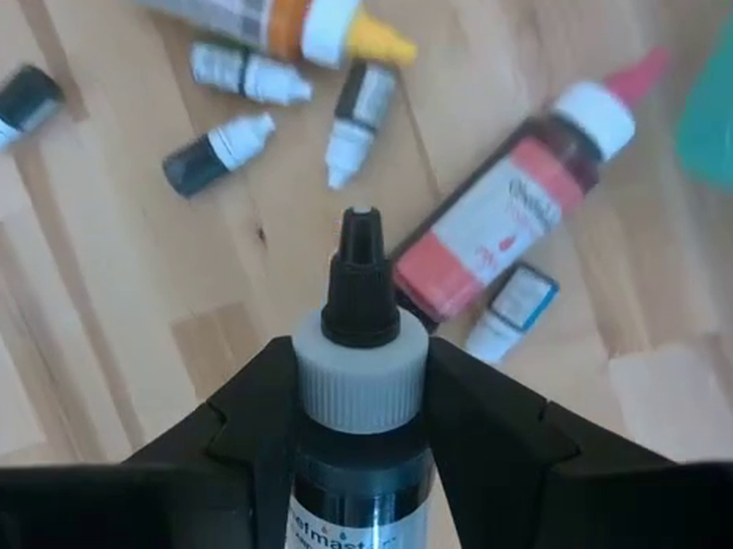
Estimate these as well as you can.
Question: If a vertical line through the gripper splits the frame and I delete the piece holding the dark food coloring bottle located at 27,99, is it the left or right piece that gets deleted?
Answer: Left

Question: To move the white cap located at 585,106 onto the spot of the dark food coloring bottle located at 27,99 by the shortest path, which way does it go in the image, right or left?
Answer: Left

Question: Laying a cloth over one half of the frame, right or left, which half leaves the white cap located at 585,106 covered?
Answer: Right

